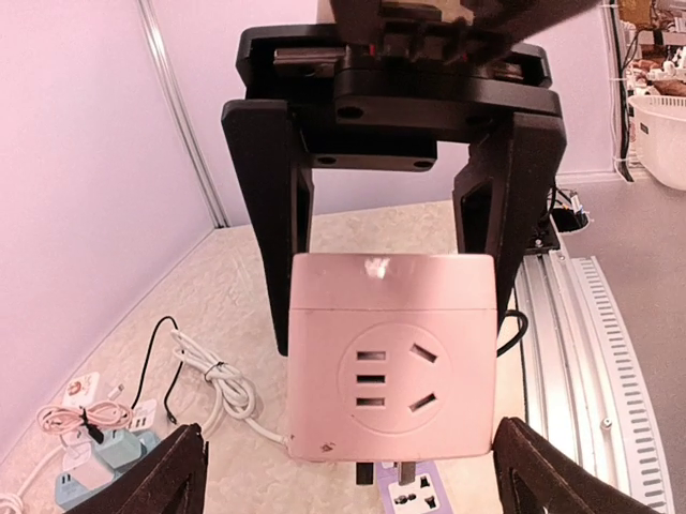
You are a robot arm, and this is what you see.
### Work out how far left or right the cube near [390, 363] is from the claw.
right 1.1 cm

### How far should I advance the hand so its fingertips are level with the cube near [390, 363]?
1.2 cm

